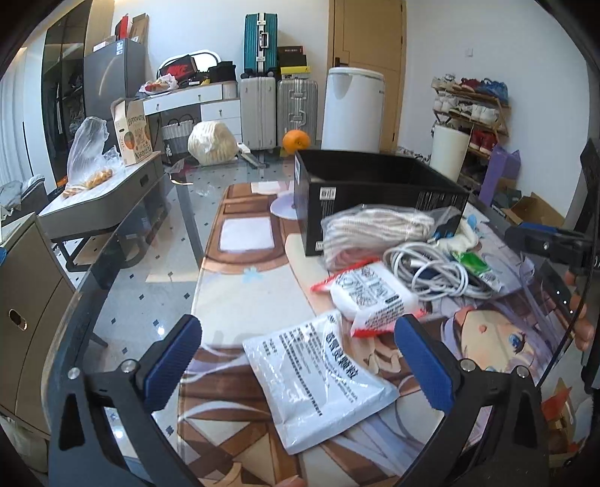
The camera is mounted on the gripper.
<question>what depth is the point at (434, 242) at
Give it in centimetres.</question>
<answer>17.1 centimetres</answer>
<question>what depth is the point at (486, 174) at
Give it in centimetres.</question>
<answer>109.2 centimetres</answer>
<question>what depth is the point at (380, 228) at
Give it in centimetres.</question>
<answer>16.5 centimetres</answer>
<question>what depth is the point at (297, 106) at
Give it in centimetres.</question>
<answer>165.8 centimetres</answer>
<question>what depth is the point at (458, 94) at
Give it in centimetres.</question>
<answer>112.1 centimetres</answer>
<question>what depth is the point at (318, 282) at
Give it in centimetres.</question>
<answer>19.1 centimetres</answer>
